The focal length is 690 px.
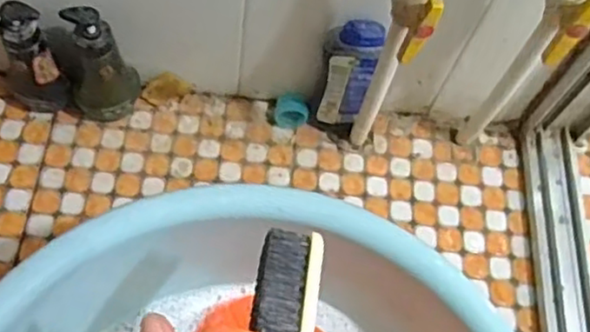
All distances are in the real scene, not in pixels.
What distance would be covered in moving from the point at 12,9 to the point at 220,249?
1.124ft

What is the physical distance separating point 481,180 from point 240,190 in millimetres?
444

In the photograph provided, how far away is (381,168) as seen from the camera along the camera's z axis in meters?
0.868

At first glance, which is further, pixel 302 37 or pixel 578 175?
pixel 578 175

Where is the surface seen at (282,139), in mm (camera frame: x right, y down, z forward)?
(-15, -34, 872)

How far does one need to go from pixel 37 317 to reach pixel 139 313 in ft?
0.369

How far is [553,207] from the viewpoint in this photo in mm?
841

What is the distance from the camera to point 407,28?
585 millimetres

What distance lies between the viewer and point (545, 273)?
0.809 m

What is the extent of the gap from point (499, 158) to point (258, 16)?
14.62 inches

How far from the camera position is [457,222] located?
2.782 feet

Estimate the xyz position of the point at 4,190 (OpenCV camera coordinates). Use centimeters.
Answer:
(-34.6, 2.9, 81.9)

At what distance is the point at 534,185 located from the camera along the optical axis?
851 mm

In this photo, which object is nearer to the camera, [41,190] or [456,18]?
[456,18]

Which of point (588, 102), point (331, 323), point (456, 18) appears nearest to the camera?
point (331, 323)

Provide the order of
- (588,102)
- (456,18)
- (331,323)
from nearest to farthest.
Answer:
(331,323) < (456,18) < (588,102)

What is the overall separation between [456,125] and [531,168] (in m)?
0.106

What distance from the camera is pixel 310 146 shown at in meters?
0.874

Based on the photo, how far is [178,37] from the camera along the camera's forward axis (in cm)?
79.4

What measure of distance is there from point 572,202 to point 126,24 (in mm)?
577

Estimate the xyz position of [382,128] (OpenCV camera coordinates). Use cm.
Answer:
(11.4, -5.0, 89.2)

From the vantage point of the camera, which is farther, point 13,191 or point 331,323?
point 13,191

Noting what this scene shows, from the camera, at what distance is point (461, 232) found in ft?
2.764
